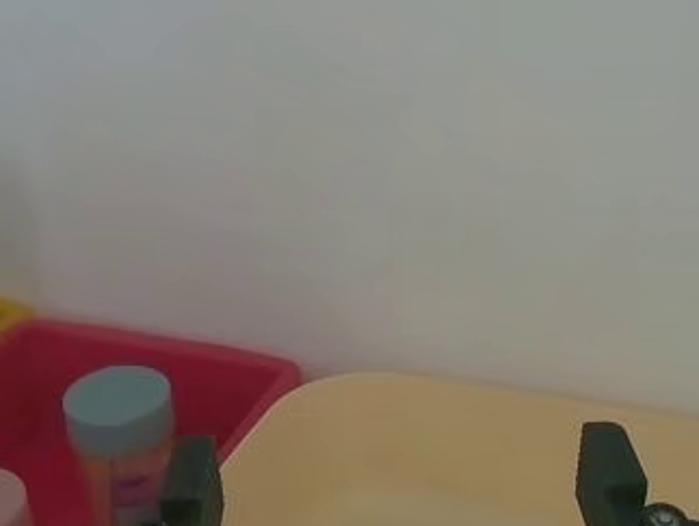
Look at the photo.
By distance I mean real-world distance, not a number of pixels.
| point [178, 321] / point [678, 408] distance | 269 millimeters. |
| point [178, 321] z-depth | 483 millimeters. |
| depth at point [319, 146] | 421 millimeters. |
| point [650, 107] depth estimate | 350 millimeters. |
